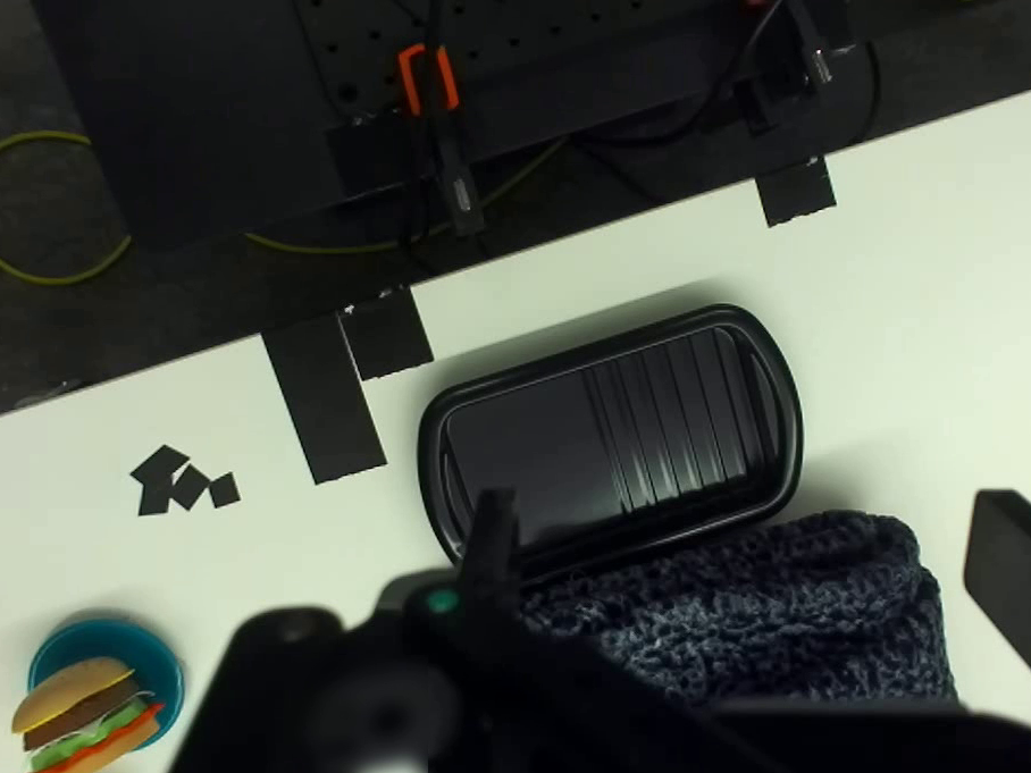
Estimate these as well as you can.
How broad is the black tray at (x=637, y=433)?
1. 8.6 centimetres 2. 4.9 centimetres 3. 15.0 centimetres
3.

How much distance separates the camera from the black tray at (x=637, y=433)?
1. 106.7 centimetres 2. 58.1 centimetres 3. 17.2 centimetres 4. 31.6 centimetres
2.

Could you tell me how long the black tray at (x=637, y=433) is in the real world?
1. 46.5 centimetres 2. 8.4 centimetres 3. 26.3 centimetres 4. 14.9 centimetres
3.

